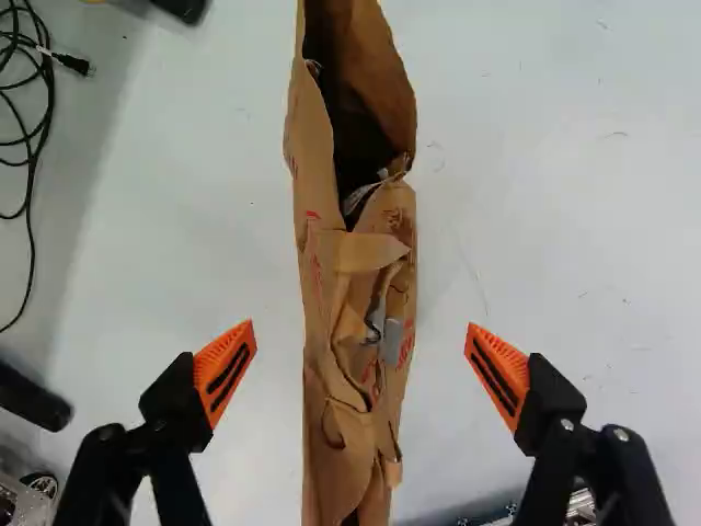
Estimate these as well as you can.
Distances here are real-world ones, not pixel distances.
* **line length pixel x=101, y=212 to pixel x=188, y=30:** 0.35 meters
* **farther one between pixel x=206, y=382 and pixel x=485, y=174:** pixel x=485, y=174
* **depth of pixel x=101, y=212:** 0.48 meters
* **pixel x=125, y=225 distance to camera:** 0.48 meters
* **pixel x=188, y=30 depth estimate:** 0.40 meters
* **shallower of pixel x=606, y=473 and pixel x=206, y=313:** pixel x=606, y=473
